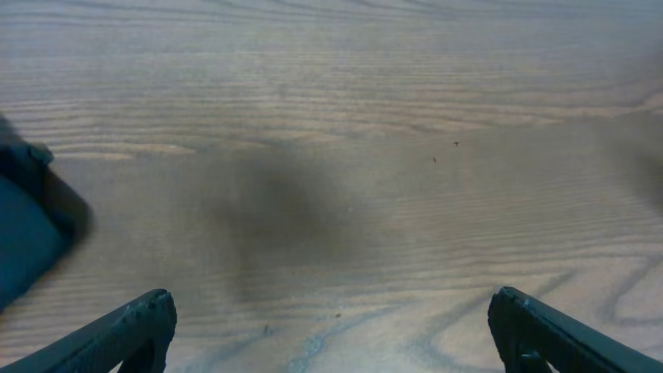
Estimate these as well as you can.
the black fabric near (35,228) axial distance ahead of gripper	14.3 cm
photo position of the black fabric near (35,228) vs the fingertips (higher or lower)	Higher
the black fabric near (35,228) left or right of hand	Left
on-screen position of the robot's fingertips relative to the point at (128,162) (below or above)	Below
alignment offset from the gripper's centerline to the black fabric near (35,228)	22.7 cm left; 6.8 cm down
